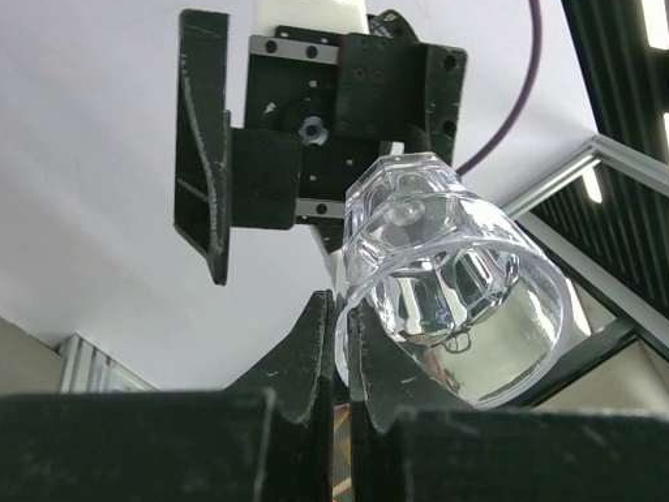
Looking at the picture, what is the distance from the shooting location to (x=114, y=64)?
0.635 meters

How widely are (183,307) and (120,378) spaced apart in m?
0.164

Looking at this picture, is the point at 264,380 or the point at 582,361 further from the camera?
the point at 582,361

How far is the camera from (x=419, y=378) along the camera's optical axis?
8.5cm

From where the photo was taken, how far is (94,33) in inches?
24.03

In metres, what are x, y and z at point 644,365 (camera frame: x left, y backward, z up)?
(-2.416, -3.940, -0.893)

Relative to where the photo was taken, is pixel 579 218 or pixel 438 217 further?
pixel 579 218

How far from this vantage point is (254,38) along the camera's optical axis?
9.46 inches

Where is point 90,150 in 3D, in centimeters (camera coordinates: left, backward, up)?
(33.0, -68.4, 13.6)

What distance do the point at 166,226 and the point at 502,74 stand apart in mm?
575

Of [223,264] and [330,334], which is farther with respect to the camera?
[223,264]

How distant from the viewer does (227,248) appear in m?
0.189

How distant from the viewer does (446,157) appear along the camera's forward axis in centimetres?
23.7

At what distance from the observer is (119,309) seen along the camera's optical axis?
2.725ft

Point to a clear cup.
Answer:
[455,280]

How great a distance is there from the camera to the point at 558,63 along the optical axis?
811 mm

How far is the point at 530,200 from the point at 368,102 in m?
0.739

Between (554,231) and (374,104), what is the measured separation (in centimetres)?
505.8
